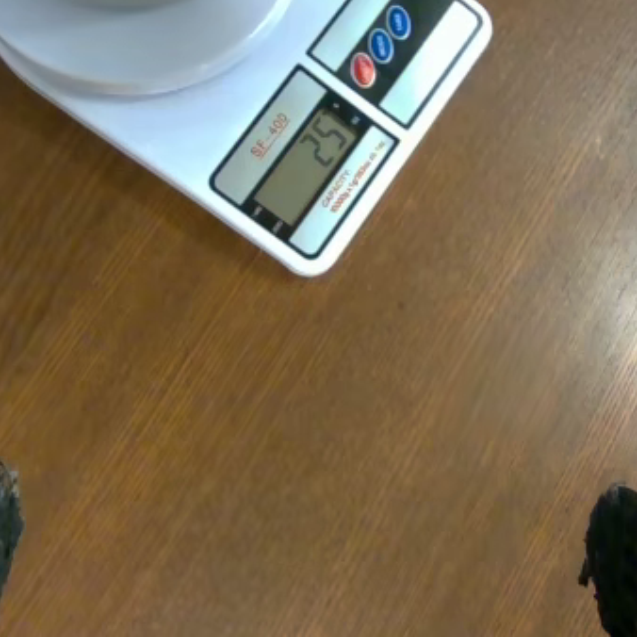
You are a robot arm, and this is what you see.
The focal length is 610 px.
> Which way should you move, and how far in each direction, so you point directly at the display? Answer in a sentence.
The move is 6 mm right and 17 mm up.
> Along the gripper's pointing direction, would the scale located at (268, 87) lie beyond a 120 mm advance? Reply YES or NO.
YES
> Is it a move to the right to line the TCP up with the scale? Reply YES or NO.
NO
